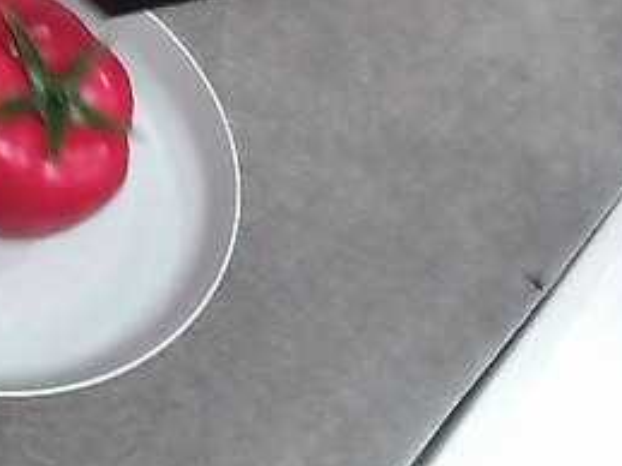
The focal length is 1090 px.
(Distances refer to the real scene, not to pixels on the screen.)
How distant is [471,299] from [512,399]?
0.04 meters

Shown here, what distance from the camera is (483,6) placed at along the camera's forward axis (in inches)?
21.61

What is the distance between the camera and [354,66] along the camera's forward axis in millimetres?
498

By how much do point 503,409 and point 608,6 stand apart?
24.1cm

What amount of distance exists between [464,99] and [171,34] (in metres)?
0.15

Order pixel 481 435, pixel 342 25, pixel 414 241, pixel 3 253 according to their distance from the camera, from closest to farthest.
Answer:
pixel 3 253 < pixel 481 435 < pixel 414 241 < pixel 342 25

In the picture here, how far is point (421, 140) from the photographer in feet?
1.62

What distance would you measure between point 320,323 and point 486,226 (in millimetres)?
98

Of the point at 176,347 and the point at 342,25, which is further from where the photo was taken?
the point at 342,25

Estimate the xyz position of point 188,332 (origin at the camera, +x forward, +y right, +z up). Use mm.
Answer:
(402, -45, -37)

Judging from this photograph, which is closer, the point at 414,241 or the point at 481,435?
the point at 481,435

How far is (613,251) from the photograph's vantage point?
510mm

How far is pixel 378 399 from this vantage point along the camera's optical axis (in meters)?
0.42

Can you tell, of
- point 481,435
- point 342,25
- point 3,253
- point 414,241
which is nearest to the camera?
point 3,253

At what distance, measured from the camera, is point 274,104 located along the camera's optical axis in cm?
47.0

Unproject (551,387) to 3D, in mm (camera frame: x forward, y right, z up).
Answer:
(459, 98, -64)

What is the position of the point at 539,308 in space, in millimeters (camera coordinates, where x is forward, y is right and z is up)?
(478, 96, -33)

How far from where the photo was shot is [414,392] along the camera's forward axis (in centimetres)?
43.0

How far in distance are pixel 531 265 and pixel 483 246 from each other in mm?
23

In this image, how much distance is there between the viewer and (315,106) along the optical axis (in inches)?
18.84

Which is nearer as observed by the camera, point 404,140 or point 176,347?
point 176,347

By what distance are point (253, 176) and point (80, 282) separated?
0.09m

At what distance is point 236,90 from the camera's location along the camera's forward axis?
0.47 meters
